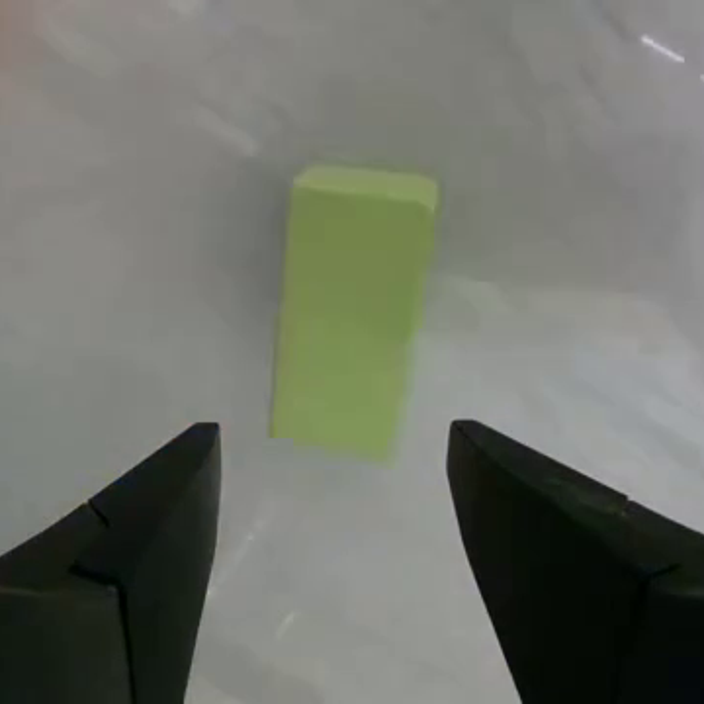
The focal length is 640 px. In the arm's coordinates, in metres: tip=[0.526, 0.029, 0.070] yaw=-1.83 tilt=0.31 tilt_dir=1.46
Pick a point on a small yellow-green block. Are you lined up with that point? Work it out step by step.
Small yellow-green block: at (351, 309)
Going straight down, the gripper lands at: (387, 370)
Error right in the picture ≈ -0.009 m
Error up in the picture ≈ 0.013 m
Picture right, in the arm's axes = (cos(yaw), sin(yaw)) = (cos(-1.83), sin(-1.83)) = (-0.256, -0.967)
Picture up, in the arm's axes = (-sin(yaw), cos(yaw)) = (0.967, -0.256)
Move = error right × picture right + error up × picture up = -0.009 × (-0.256, -0.967) + 0.013 × (0.967, -0.256) = (0.015, 0.005) m
New position = tip + move = (0.526, 0.029) + (0.015, 0.005) = (0.541, 0.034) m
Distance to move = √(0.015² + 0.005²) = 0.016 m
Lined up (within 0.02 m)? 0.016 < 0.02, so yes
